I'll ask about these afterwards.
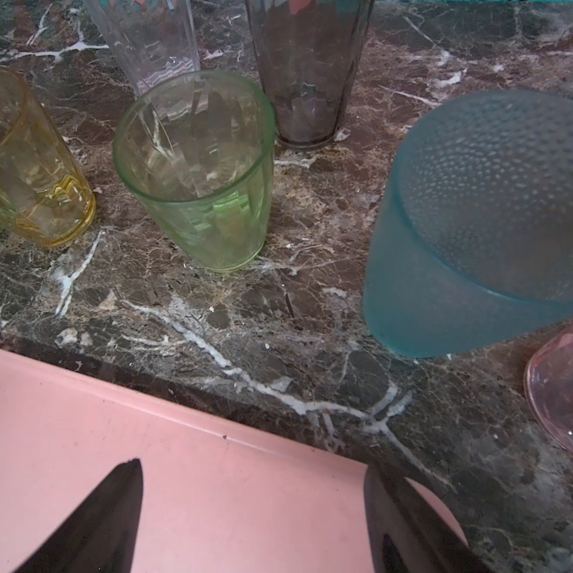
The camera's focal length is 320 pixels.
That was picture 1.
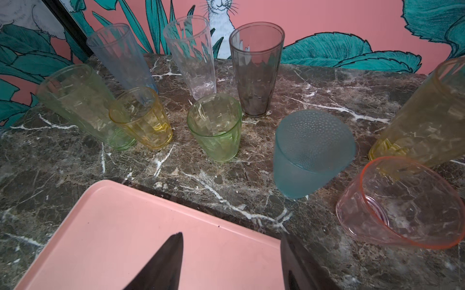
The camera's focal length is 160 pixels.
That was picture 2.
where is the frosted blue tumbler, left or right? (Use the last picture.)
left
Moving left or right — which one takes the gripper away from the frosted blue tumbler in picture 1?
left
